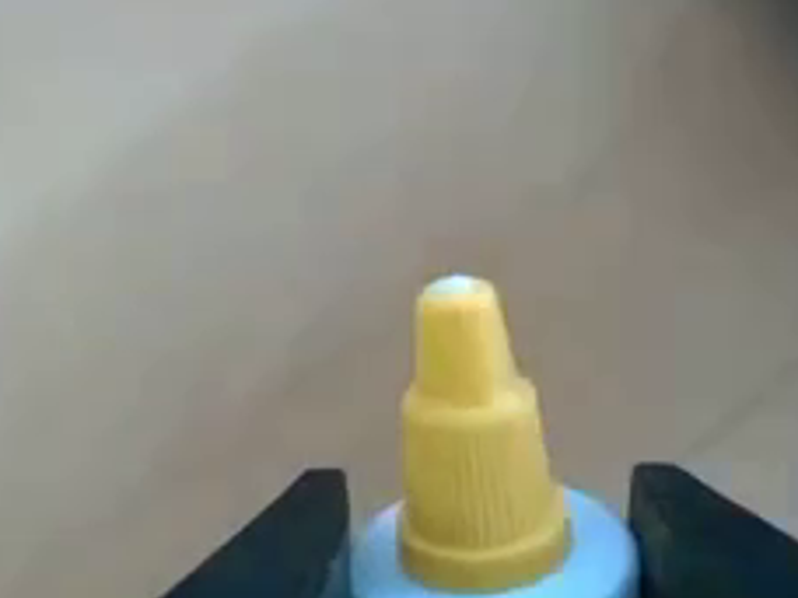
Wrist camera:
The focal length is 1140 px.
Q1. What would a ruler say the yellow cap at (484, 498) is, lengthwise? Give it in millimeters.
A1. I'd guess 25 millimeters.

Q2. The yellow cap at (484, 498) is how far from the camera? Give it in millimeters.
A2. The depth is 92 millimeters.

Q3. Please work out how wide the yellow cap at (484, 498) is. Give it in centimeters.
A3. It's about 1.1 centimeters across.

